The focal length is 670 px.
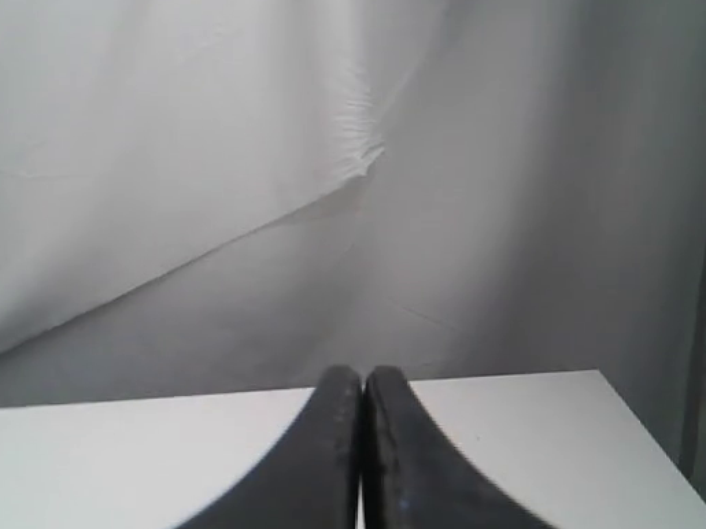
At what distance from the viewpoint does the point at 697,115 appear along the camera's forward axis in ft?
2.883

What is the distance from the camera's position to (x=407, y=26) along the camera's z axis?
2.733 feet

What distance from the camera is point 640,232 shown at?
938 millimetres

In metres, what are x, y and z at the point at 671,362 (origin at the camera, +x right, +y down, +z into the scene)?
(0.469, 0.144, 1.004)

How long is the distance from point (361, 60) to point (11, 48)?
429 millimetres

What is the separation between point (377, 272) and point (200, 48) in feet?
1.233

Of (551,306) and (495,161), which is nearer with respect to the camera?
(495,161)

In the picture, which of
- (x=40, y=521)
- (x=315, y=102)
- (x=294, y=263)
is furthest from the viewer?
(x=294, y=263)

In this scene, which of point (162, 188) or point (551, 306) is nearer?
point (162, 188)

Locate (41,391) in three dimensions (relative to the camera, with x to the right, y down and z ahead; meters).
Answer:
(-0.466, 0.190, 1.021)

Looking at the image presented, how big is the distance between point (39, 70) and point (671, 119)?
0.804 meters

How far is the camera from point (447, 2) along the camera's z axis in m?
0.822

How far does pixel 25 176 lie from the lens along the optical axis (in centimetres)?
88.9

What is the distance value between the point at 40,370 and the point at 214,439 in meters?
0.453

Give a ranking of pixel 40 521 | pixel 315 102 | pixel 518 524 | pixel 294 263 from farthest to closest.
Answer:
pixel 294 263 > pixel 315 102 > pixel 40 521 > pixel 518 524

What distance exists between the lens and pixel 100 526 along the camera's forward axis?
1.862 feet

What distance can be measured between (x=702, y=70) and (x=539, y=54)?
0.685 ft

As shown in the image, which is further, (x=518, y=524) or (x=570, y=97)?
(x=570, y=97)

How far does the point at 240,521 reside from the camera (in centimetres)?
6.7

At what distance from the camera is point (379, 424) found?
0.094 m

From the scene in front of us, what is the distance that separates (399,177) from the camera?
90.6 cm

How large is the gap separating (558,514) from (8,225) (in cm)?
76.7

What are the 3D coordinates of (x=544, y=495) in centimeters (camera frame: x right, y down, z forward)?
(16.1, 19.4, 57.1)
